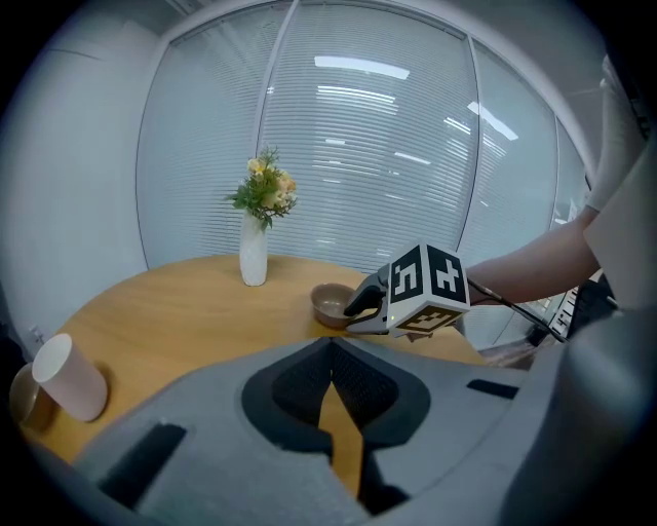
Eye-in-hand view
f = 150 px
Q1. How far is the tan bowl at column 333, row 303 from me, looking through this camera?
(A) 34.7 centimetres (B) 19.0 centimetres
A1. A

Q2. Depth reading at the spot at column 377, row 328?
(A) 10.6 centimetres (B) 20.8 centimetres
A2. B

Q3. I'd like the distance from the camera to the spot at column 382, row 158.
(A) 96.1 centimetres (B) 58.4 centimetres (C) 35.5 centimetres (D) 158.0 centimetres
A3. B

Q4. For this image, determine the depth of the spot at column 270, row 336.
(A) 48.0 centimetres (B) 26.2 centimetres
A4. B

